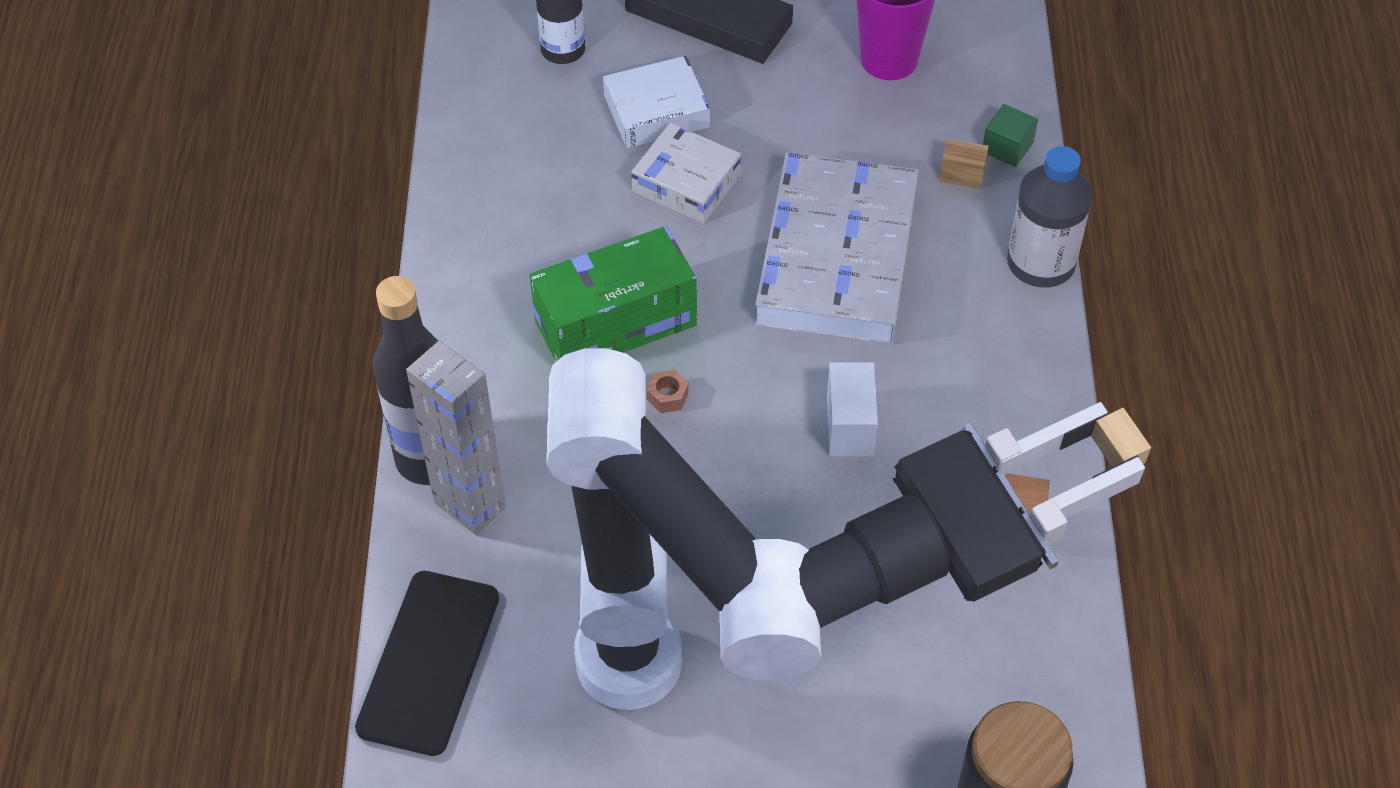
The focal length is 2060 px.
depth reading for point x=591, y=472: 136cm.
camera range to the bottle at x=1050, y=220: 180cm.
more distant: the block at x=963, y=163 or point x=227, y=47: Point x=227, y=47.
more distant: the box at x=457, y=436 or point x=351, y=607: Point x=351, y=607.
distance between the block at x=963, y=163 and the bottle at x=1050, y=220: 15cm.
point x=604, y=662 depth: 162cm.
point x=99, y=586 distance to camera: 258cm.
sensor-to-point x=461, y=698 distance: 163cm.
